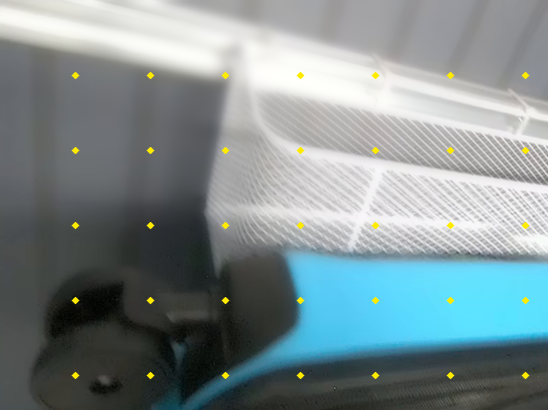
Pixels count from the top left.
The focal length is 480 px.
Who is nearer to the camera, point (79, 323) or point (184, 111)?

point (79, 323)

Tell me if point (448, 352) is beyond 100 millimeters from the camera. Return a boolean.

true

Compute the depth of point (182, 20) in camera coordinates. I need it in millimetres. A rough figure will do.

318 millimeters

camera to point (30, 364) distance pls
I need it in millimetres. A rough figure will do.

465 millimeters

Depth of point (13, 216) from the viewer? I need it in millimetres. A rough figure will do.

380 millimeters

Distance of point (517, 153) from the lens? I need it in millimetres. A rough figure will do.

399 millimeters

